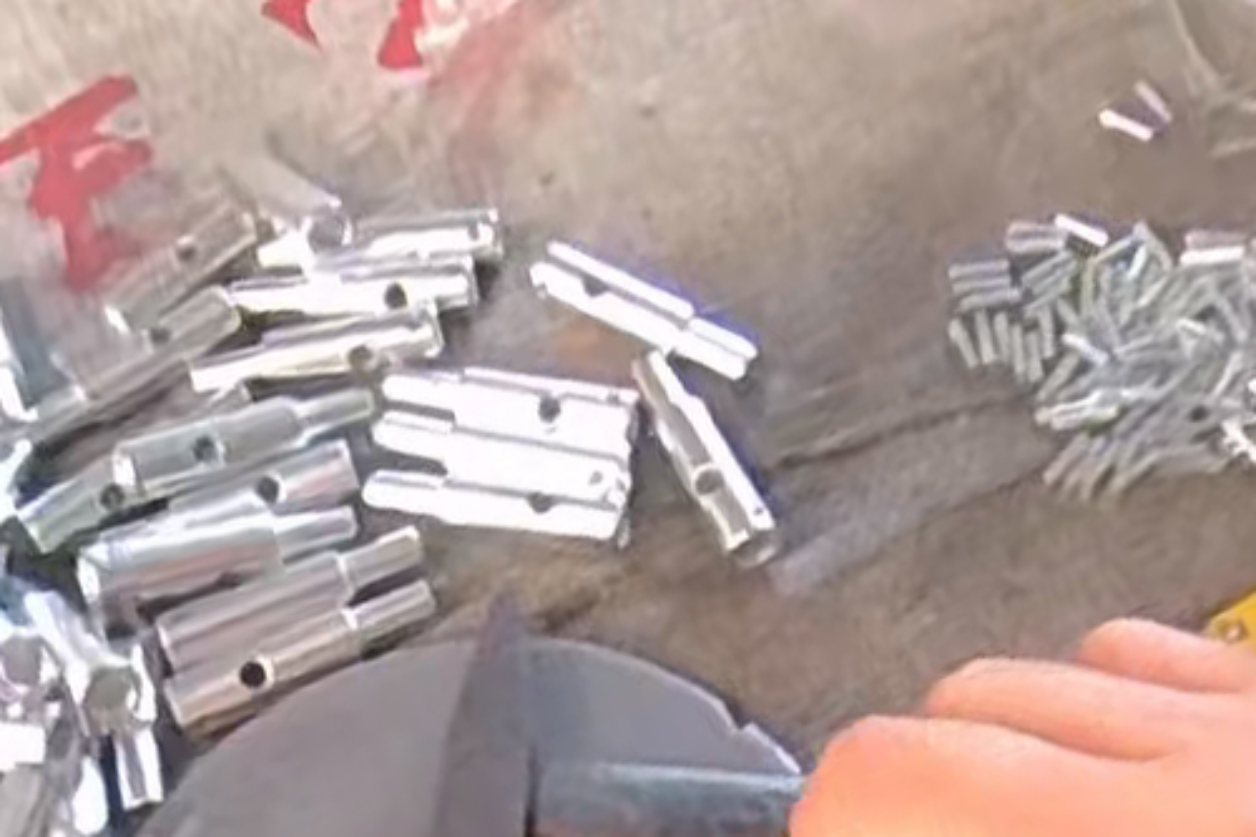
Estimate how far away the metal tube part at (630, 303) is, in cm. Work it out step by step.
Edge pixels: (536, 260), (752, 364)
True span ≈ 4.8 cm
Span in pixels = √((752 − 536)² + (364 − 260)²) = 240 px
Focal length ≈ 1820 px
Distance = focal length × true span ÷ span in pixels = 1820 × 4.8 ÷ 240 = 36.4 cm
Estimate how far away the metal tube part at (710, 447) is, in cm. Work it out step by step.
Edge pixels: (639, 357), (764, 559)
True span ≈ 4.5 cm
Span in pixels = √((764 − 639)² + (559 − 357)²) = 238 px
Distance = focal length × true span ÷ span in pixels = 1820 × 4.5 ÷ 238 = 34.4 cm
